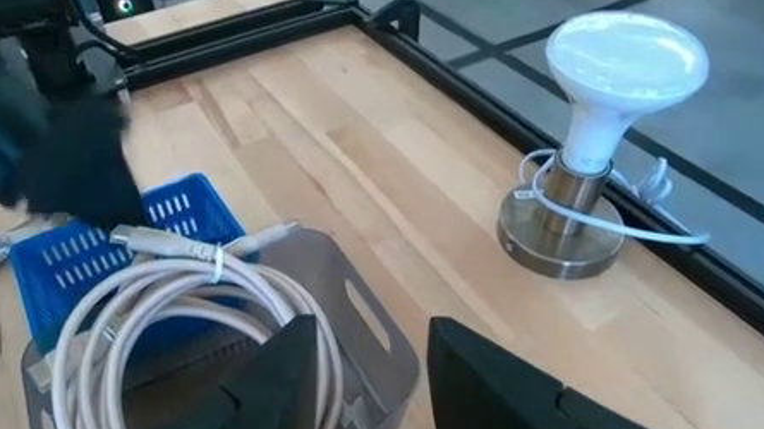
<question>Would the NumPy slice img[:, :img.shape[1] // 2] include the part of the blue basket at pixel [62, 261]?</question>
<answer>Yes</answer>
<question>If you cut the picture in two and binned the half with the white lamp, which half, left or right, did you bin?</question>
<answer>Right</answer>
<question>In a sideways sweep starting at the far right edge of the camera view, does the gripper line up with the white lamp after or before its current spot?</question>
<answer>Before</answer>
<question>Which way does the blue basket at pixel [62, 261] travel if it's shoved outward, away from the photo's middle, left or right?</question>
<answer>Left</answer>
